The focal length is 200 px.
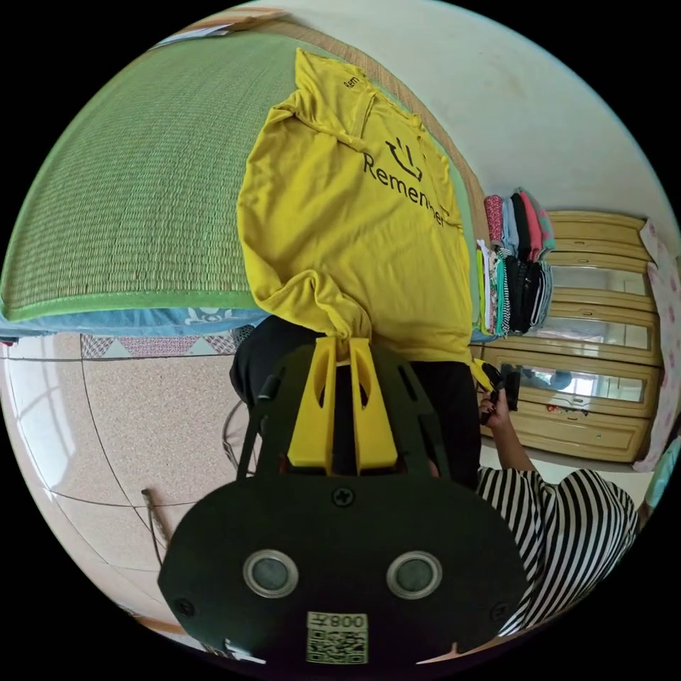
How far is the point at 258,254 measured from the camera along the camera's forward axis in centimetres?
14.3

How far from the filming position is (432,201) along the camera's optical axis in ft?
1.12

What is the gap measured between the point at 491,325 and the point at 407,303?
1.826 feet

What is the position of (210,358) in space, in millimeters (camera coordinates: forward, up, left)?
(534, -39, 418)

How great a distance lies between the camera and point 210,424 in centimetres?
54.1

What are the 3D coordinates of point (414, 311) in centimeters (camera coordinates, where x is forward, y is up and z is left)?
(28.9, 5.3, -10.5)

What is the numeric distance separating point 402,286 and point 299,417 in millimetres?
243

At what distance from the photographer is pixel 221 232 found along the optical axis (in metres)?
0.12

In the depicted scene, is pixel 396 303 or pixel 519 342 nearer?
pixel 396 303

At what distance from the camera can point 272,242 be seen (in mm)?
152

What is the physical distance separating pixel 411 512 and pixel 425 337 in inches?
12.58

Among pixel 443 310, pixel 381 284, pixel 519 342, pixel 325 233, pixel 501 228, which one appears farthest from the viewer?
pixel 519 342

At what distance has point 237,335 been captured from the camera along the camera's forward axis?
55.9 cm

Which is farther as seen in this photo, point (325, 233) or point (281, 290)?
point (325, 233)

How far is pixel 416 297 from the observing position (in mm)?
291

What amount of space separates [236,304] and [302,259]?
74 millimetres

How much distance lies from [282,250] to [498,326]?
743 millimetres

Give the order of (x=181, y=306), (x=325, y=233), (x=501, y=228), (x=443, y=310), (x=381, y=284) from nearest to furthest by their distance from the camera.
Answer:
1. (x=181, y=306)
2. (x=325, y=233)
3. (x=381, y=284)
4. (x=443, y=310)
5. (x=501, y=228)

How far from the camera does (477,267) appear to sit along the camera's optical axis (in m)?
0.60

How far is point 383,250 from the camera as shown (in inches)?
9.40

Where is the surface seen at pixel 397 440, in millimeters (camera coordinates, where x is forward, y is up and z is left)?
(67, -35, -19)

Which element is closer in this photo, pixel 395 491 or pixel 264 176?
pixel 395 491

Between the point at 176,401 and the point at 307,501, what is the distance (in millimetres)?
673
